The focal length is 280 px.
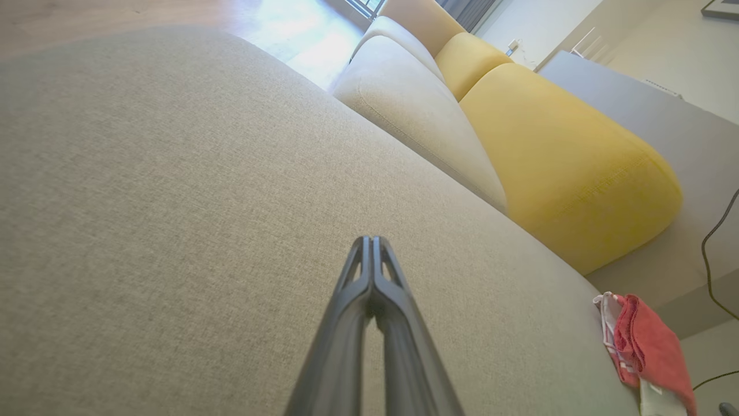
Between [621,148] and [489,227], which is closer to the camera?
[489,227]

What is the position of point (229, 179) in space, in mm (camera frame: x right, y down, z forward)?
(-101, -30, 203)

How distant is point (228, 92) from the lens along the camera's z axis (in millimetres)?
272

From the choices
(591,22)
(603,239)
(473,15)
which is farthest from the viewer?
(473,15)

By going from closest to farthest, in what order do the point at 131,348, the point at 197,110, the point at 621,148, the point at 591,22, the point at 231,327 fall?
the point at 131,348
the point at 231,327
the point at 197,110
the point at 621,148
the point at 591,22

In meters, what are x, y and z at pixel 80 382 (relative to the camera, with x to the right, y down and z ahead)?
(-0.121, 0.067, 0.110)

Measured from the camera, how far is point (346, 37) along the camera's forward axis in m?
2.517

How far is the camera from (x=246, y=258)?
0.175m

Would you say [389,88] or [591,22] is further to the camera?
[591,22]

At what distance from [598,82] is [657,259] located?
90.9cm

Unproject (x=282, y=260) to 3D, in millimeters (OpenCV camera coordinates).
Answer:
(-59, 27, 189)

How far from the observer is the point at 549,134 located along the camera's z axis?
35.26 inches

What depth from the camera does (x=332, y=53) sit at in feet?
6.310

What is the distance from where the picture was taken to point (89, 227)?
0.451 ft

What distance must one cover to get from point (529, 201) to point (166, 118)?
86.9cm

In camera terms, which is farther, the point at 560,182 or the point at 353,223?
the point at 560,182

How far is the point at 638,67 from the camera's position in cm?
139.5

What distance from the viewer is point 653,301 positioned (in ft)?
2.321

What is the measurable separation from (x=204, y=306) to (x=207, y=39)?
34.0 cm

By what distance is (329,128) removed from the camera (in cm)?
33.8

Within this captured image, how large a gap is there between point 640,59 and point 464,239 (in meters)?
1.893

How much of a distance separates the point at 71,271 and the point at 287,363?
0.370 feet

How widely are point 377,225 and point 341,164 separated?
79 millimetres
